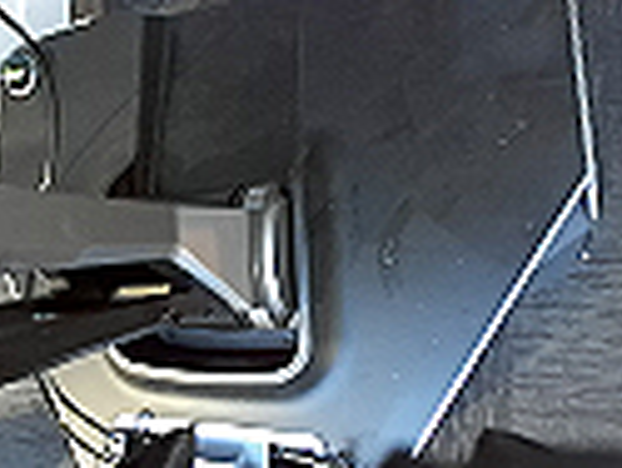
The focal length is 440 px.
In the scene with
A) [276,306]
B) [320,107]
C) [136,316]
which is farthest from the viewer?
[320,107]

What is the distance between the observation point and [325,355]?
1.274 ft

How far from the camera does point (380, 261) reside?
38.7 centimetres

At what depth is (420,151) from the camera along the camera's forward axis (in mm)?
391

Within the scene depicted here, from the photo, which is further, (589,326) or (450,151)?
(589,326)

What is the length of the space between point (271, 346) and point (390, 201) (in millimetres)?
185

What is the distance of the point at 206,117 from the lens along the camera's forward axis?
48.0 centimetres

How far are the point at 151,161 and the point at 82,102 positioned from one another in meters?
0.118

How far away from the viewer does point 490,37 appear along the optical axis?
0.388 metres

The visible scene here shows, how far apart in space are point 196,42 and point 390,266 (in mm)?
352

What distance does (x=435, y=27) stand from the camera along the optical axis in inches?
15.76

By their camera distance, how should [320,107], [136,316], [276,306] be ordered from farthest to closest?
[320,107] → [276,306] → [136,316]

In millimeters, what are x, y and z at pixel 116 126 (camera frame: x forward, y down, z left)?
(473, -122, 220)

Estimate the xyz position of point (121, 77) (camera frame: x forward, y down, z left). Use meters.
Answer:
(0.480, -0.181, 0.217)

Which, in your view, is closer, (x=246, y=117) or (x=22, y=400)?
(x=246, y=117)

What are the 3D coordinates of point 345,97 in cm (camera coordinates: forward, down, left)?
(41.3, -12.8, -3.2)

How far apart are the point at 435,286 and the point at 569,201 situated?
11.9 centimetres

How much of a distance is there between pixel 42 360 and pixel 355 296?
269 mm

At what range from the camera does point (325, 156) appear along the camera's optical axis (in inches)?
16.15

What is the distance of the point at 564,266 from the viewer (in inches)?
16.58

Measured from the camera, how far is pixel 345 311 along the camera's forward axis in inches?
15.32

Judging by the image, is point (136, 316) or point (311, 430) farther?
point (311, 430)

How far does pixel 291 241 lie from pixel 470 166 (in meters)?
0.162
